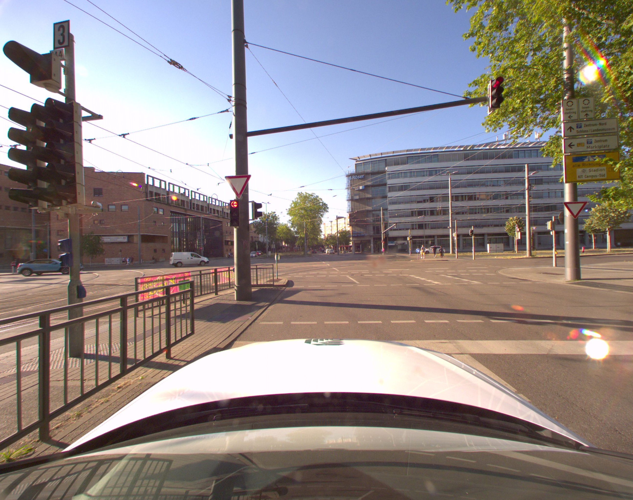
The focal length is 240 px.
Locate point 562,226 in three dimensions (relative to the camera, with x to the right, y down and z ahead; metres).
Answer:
(57.95, -5.26, 56.86)

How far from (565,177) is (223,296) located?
1462cm

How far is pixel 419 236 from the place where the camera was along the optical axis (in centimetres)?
5995

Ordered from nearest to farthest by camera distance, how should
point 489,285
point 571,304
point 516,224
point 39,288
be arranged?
point 571,304, point 489,285, point 39,288, point 516,224

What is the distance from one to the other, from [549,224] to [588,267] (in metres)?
3.37

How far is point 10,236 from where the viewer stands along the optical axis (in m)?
52.4

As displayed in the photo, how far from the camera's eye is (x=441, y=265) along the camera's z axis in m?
18.9

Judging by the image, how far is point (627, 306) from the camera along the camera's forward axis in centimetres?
607

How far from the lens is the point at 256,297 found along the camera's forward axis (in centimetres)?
788

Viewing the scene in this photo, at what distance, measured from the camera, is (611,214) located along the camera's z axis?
25856 millimetres

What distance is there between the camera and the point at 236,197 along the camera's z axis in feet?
23.4

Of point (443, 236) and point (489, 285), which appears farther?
point (443, 236)

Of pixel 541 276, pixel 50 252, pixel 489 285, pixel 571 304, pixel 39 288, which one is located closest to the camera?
pixel 571 304

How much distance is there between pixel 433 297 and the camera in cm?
742

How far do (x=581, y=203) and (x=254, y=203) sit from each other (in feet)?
44.2

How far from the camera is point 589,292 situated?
7.71m

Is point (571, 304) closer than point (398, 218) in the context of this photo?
Yes

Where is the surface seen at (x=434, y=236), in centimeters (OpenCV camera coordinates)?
(2838, -286, 5946)

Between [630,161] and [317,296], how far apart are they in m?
14.7

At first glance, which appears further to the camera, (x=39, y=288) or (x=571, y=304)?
(x=39, y=288)

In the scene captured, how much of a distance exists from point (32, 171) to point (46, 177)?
0.29 meters

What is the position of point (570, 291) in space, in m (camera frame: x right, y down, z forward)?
(8.44, 1.43, 8.02)

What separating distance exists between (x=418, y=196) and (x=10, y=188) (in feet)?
297
